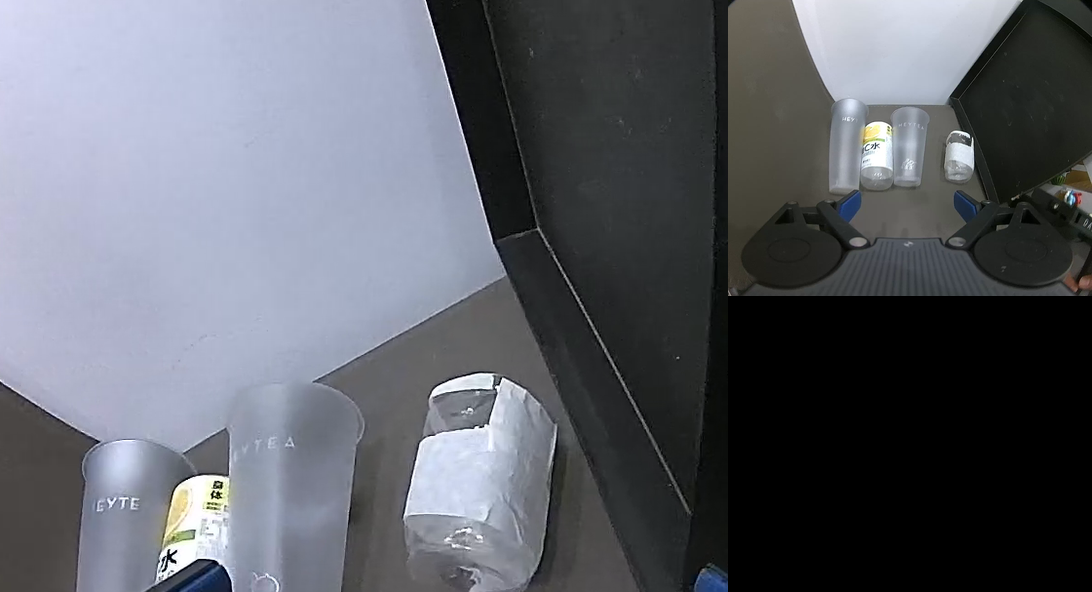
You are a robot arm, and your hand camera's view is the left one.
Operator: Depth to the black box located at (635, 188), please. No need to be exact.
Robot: 26 cm
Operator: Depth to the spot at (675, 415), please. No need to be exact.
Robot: 28 cm
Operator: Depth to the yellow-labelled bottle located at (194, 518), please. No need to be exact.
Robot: 40 cm
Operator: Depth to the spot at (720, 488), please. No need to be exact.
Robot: 16 cm
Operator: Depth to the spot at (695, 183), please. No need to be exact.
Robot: 20 cm
